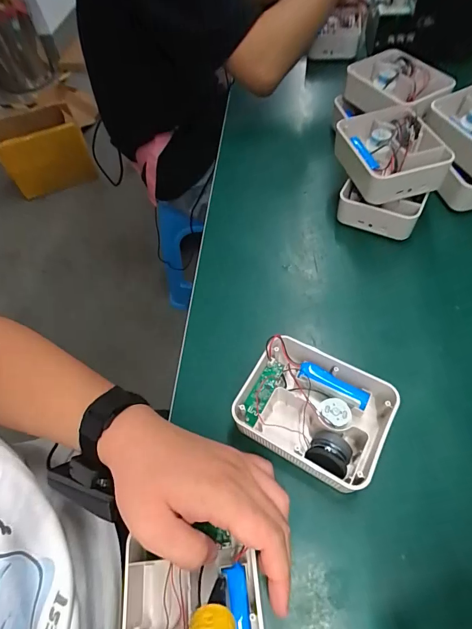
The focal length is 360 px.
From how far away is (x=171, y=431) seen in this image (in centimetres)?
31.2

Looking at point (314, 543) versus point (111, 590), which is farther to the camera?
point (111, 590)

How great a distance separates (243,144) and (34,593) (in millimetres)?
586

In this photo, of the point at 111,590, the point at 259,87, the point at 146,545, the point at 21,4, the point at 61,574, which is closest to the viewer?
the point at 146,545

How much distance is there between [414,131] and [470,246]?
16.2 cm

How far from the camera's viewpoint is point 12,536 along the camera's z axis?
0.29 metres

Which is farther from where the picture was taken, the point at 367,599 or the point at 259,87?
the point at 259,87

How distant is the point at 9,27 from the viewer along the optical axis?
62.31 inches

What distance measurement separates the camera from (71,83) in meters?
2.02

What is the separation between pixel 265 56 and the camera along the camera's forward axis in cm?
65.8

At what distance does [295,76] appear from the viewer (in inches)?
24.44

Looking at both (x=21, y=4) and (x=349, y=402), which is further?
(x=21, y=4)

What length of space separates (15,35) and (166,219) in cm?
144.2

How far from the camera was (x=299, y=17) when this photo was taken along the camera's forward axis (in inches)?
25.00

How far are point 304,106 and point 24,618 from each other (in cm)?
76.8

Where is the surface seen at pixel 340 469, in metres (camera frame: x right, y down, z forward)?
(0.086, 0.128, 0.293)

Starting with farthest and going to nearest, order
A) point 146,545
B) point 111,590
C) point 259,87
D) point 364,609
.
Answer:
point 259,87 → point 111,590 → point 364,609 → point 146,545

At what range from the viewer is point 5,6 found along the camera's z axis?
149.8 centimetres

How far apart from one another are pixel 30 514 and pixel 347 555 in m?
0.27

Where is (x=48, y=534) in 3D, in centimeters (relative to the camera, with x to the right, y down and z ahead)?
(-16.8, 19.7, 31.8)

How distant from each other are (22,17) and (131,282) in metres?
1.23

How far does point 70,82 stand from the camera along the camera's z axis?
2.02m

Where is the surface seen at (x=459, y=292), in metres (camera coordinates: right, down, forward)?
(0.264, -0.026, 0.419)
